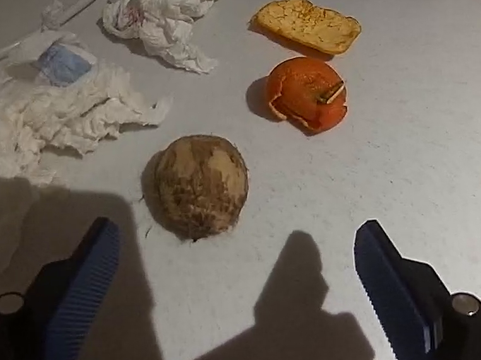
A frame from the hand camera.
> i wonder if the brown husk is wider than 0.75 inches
Yes.
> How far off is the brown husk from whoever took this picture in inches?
4.9
